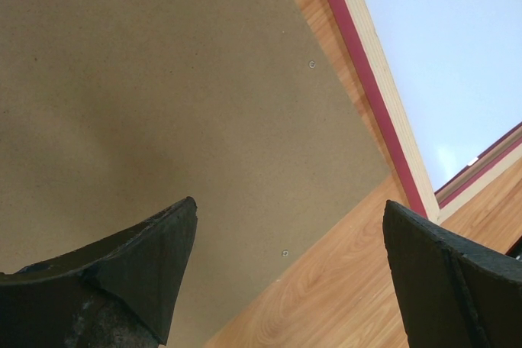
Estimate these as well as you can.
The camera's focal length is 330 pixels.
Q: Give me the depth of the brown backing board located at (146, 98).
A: About 199 mm
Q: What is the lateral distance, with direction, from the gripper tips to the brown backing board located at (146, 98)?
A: 86 mm to the left
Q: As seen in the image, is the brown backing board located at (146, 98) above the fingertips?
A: Yes
